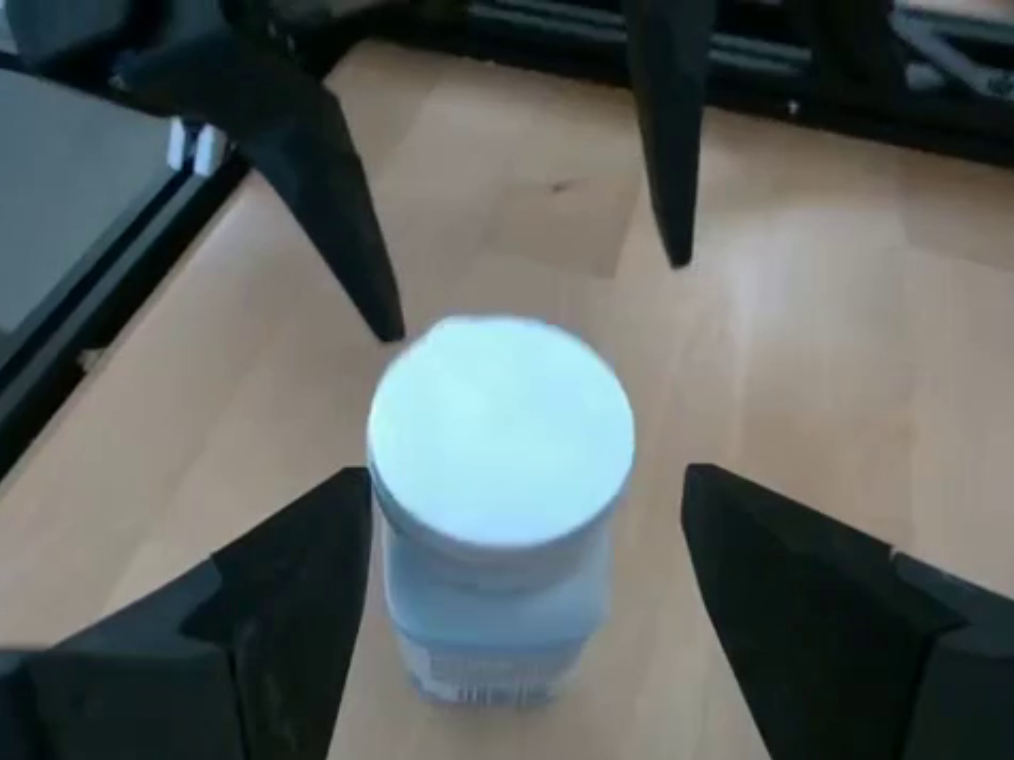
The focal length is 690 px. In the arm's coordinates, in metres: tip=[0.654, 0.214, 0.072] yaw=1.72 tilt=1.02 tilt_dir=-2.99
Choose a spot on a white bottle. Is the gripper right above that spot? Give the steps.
White bottle: at (496, 502)
Where the gripper would land: (541, 501)
Gap right in the image ~ -0.007 m
Gap up in the image ~ -0.006 m
Image right, in the arm's axes = (cos(yaw), sin(yaw)) = (cos(1.72), sin(1.72)) = (-0.149, 0.989)
Image up, in the arm's axes = (-sin(yaw), cos(yaw)) = (-0.989, -0.149)
Move = gap right * image right + gap up * image up = -0.007 * (-0.149, 0.989) + (-0.006) * (-0.989, -0.149) = (0.007, -0.006) m
Goal = tip + move = (0.654, 0.214) + (0.007, -0.006) = (0.661, 0.208) m
Length of the move = sqrt(0.007**2 + (-0.006)**2) = 0.009 m
Lined up (within 0.02 m)? 0.009 < 0.02, so yes
